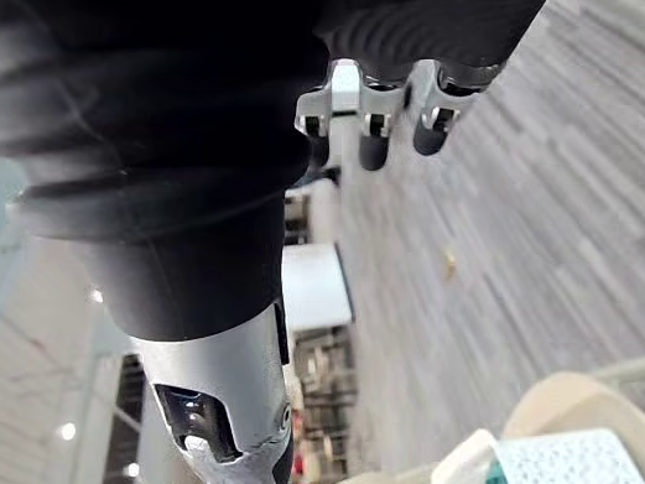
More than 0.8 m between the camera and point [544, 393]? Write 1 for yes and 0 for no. 0
